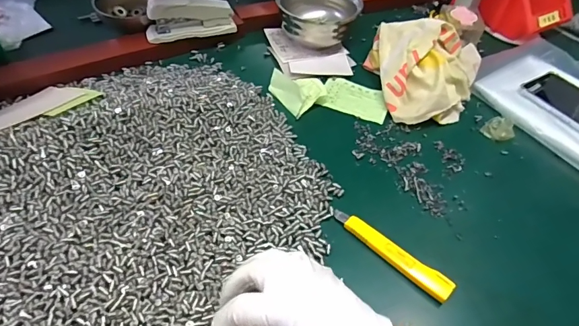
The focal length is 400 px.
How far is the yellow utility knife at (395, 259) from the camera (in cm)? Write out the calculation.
Edge pixels: (334, 209), (450, 295)
Real size across the line of sight ≈ 14.0 cm
Size in pixels = sqrt((450 - 334)^2 + (295 - 209)^2) = 144 px
Distance from the camera = focal length * real size / size in pixels = 400 * 14.0 / 144 = 38.9 cm
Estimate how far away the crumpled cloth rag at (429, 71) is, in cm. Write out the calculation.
Edge pixels: (362, 65), (480, 64)
Real size across the line of sight ≈ 15.6 cm
Size in pixels = sqrt((480 - 362)^2 + (65 - 64)^2) = 118 px
Distance from the camera = focal length * real size / size in pixels = 400 * 15.6 / 118 = 52.9 cm
